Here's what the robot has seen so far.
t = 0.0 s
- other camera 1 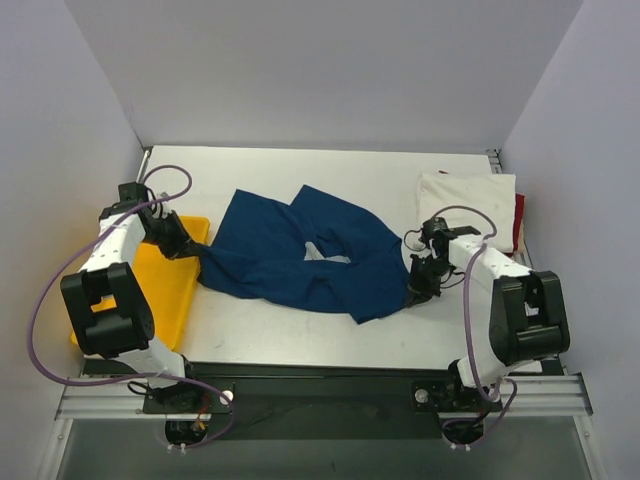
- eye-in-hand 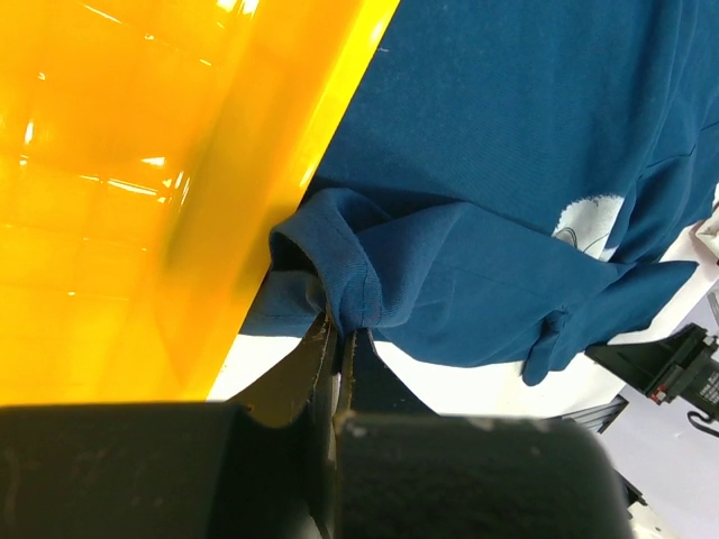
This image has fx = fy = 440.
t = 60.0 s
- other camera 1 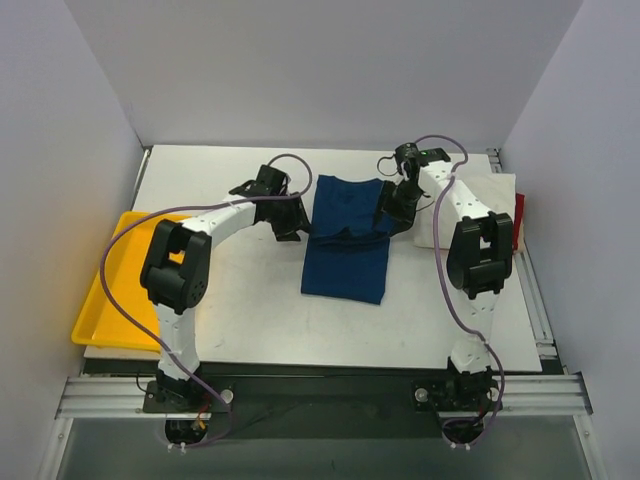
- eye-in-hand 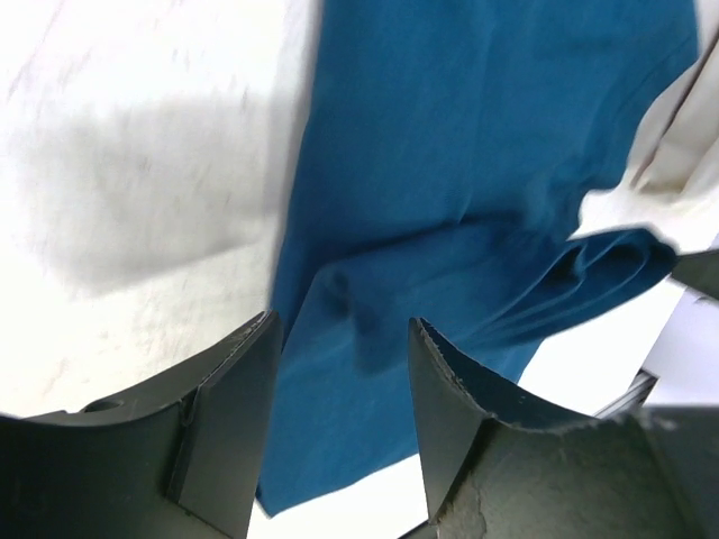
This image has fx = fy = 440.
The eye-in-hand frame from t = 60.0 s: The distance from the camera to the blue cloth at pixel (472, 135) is 19 cm.
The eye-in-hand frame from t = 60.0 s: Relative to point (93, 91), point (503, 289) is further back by 6 cm.
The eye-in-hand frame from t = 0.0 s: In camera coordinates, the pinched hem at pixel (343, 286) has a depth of 13 cm.
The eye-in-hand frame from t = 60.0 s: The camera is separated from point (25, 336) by 14 cm.
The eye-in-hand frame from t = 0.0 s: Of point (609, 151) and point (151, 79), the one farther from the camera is point (609, 151).
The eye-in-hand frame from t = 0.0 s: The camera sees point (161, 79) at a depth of 16 cm.
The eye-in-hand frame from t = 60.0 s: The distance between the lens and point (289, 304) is 19 cm.
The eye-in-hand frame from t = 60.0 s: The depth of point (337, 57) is 15 cm.
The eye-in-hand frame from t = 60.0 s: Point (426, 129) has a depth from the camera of 18 cm.
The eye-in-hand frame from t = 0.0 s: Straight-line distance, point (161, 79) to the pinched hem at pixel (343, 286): 10 cm.
